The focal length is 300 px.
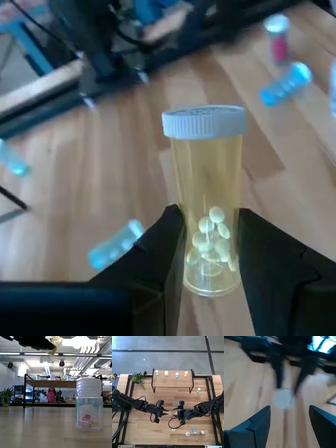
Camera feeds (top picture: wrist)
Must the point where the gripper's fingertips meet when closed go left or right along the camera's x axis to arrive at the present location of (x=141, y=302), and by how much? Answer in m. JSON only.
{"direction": "left", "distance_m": 0.021}

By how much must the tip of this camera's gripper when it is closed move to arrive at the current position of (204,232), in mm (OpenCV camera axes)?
(-4, 3, -1)

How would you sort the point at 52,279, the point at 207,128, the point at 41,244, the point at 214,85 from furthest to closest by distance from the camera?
the point at 214,85
the point at 41,244
the point at 52,279
the point at 207,128

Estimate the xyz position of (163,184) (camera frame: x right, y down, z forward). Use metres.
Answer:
(-0.004, 0.020, 0.369)

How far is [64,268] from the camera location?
0.350m

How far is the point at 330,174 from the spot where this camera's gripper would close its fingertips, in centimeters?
23.3

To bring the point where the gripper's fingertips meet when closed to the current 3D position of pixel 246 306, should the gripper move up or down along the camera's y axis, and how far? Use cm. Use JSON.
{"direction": "down", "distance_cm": 9.7}

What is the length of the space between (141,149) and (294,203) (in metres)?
0.220

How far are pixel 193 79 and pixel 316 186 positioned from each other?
0.890 ft

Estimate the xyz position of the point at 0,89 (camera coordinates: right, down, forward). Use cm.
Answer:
(-158.3, -74.8, 296.1)

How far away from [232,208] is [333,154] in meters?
0.246

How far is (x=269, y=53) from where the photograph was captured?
0.448 meters

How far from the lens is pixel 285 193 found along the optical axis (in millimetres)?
298

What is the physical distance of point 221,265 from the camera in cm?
10.9

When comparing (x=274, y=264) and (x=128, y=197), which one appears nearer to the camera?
(x=274, y=264)

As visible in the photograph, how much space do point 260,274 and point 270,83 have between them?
37.5cm

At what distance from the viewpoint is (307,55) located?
0.411 metres

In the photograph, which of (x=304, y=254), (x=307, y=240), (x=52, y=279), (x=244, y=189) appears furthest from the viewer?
(x=52, y=279)

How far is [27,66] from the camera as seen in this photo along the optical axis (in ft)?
10.030

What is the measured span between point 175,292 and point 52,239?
0.346 metres

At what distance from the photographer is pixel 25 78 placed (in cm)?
289.4

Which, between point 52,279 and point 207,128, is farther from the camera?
point 52,279

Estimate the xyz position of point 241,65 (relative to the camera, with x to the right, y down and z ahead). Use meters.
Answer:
(0.112, -0.156, 0.455)

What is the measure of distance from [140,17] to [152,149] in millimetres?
240

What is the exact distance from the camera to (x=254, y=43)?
0.478 meters

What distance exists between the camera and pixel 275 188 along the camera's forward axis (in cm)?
30.5

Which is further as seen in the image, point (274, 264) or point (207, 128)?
point (207, 128)
